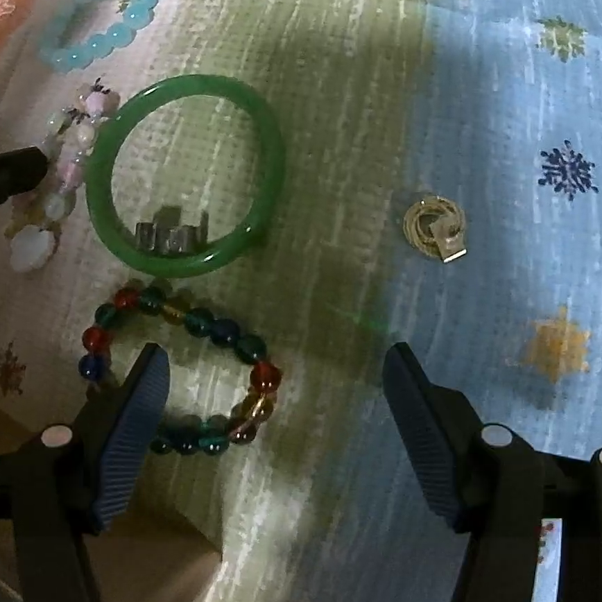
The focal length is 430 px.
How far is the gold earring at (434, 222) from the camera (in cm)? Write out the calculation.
Real span ≈ 2.0 cm
Edge pixels: (434, 195), (434, 259)
Span in the image = 259 - 195 = 64 px
Distance from the camera = focal length * real span / span in the image = 430 * 2.0 / 64 = 13.4 cm
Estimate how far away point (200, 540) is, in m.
0.119
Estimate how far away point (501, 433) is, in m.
0.072
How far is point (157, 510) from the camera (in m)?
0.125
